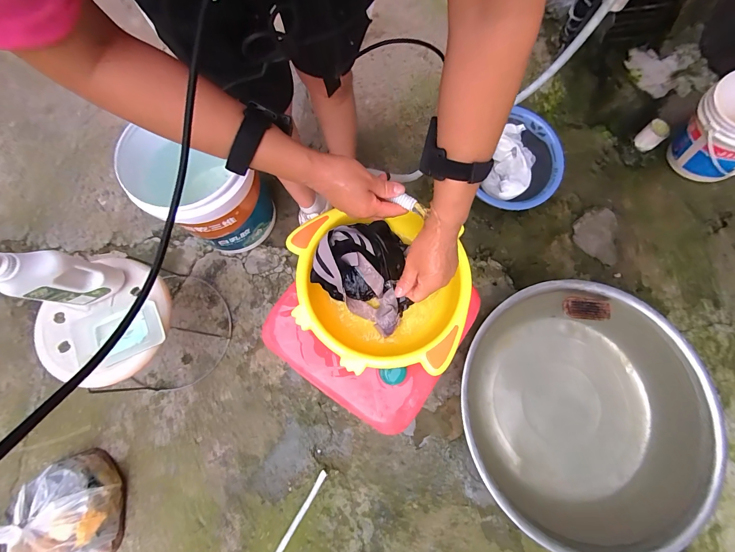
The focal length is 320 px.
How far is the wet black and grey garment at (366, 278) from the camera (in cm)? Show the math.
Edges: (322, 236), (412, 304)
Actual size ≈ 17.8 cm
Size in the image = sqrt((412 - 322)^2 + (304 - 236)^2) = 113 px
Distance = focal length * actual size / size in the image = 320 * 17.8 / 113 = 50.4 cm
